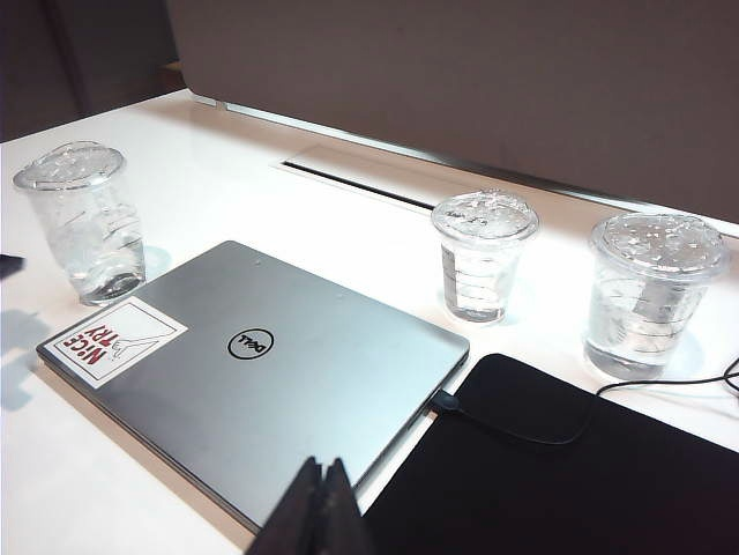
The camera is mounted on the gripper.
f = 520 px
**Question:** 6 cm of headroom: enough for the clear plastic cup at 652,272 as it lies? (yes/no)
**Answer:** no

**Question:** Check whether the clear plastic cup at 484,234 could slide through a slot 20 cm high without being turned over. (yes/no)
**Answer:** yes

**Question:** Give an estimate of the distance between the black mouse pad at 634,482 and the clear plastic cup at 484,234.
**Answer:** about 21.5 cm

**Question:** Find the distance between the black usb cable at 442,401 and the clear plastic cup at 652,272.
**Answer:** about 18.2 cm

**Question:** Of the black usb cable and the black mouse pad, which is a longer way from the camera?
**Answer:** the black usb cable

